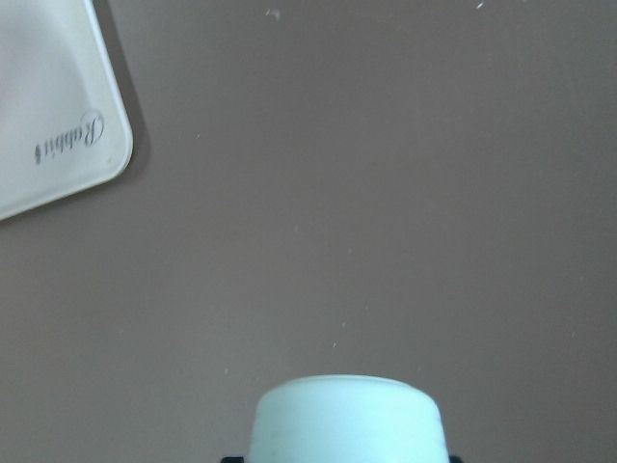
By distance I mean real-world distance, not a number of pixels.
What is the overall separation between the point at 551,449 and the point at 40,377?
0.497 metres

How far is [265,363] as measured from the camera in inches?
15.69

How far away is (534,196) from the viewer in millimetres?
311

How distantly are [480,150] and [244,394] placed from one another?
0.950ft

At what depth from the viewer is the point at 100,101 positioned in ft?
1.272

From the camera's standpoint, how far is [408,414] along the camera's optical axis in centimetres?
11.7

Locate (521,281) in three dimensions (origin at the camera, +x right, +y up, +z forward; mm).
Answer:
(154, -34, 325)

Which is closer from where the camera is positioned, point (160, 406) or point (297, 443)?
point (297, 443)

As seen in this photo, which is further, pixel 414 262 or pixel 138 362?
pixel 138 362

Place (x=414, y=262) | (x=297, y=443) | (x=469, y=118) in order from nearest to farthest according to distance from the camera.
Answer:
(x=297, y=443), (x=469, y=118), (x=414, y=262)

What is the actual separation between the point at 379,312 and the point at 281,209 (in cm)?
11.4

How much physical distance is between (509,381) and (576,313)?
2.80 inches

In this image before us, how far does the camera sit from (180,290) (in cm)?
40.9

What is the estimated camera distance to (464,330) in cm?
34.3

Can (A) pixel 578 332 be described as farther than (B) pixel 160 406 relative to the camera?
No

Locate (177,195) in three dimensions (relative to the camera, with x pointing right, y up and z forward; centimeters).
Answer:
(-11.4, 3.4, 39.0)

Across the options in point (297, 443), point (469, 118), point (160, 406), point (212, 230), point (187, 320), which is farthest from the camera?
point (160, 406)

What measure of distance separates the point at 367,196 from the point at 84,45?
10.73 inches

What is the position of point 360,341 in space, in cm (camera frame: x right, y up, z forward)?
(4.2, -8.9, 36.9)

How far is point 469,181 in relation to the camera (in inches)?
12.66

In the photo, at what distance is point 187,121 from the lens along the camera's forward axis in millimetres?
374

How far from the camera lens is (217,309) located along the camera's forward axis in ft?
1.318

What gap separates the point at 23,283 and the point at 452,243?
1.391 ft
